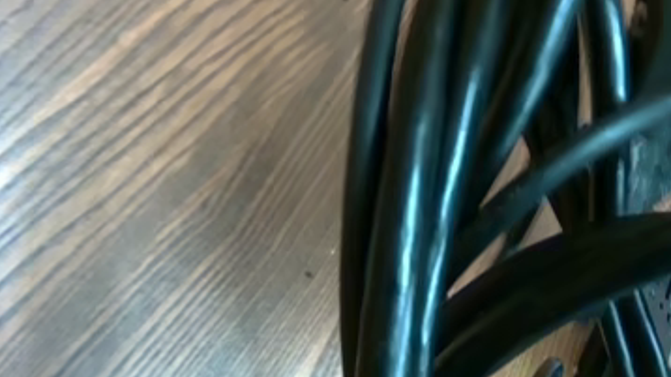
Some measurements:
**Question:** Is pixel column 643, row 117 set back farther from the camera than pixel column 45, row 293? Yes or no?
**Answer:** No

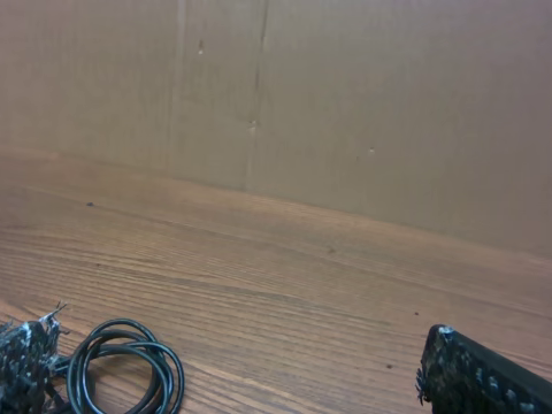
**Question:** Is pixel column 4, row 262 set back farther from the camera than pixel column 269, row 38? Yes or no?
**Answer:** No

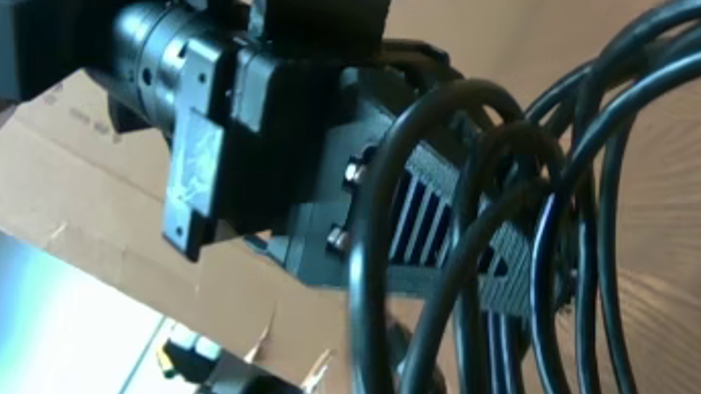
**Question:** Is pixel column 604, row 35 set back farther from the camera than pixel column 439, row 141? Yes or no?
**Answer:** Yes

